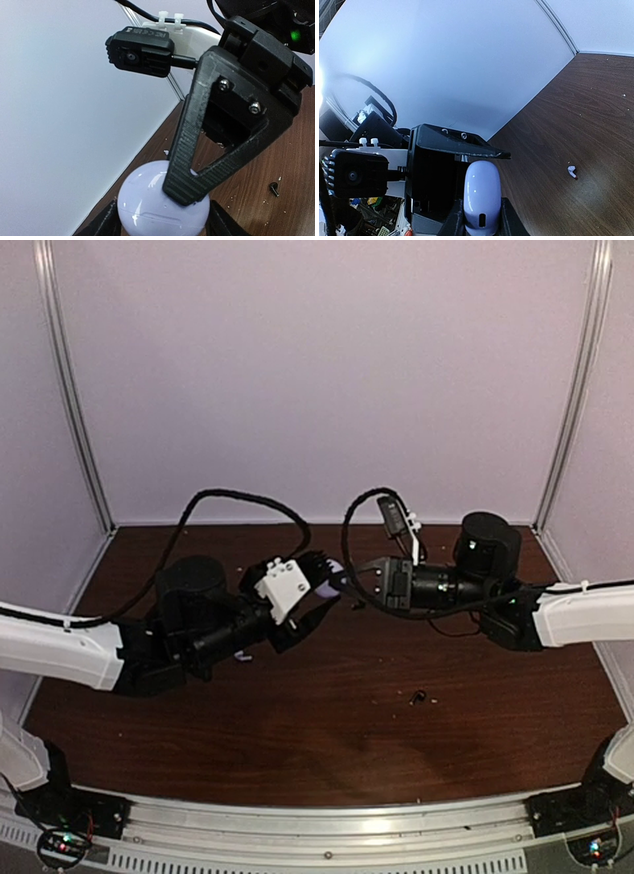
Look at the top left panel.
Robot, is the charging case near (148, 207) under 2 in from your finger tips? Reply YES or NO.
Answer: YES
